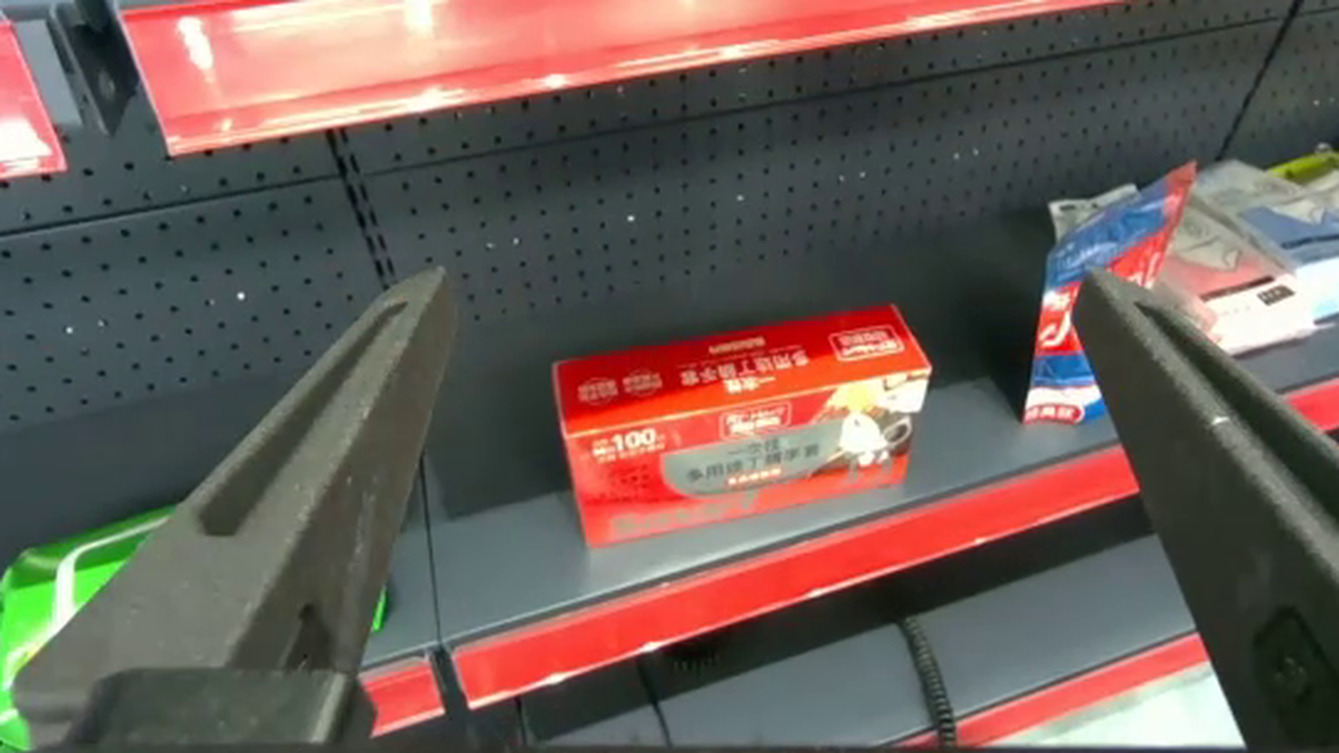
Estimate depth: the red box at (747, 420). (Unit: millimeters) 516
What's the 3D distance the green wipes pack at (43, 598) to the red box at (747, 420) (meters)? 0.450
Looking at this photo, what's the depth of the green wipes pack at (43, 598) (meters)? 0.501
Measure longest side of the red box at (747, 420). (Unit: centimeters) 23.7
